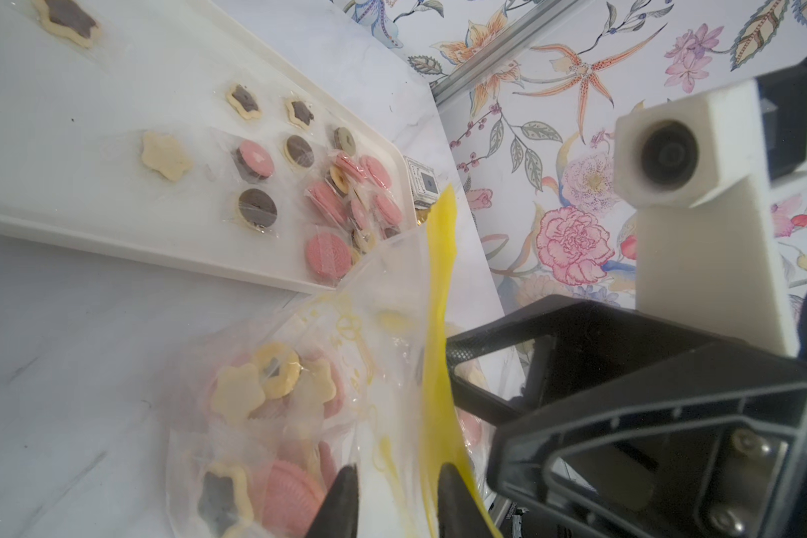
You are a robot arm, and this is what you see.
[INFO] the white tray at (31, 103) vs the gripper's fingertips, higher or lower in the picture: higher
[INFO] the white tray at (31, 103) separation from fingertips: 26 centimetres
